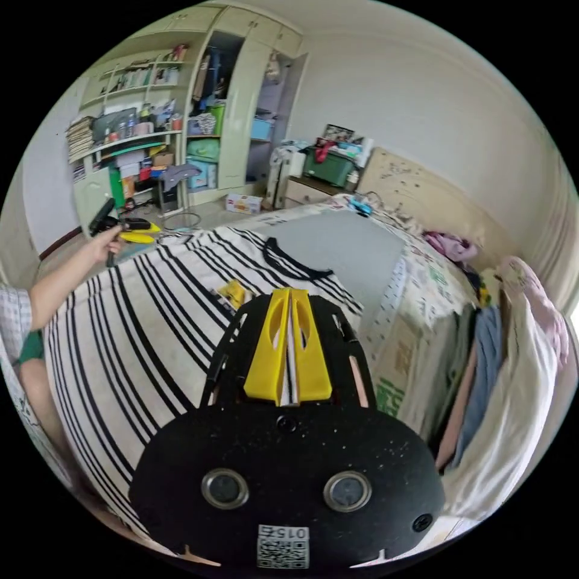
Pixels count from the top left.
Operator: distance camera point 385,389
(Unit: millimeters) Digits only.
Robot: 298
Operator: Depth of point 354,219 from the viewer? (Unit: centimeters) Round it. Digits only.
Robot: 106
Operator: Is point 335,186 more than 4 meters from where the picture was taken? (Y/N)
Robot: N
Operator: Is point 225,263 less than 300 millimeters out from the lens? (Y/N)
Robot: N
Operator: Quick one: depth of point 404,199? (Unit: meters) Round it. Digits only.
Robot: 1.49
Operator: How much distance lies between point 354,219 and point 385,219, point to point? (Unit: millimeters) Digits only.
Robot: 517
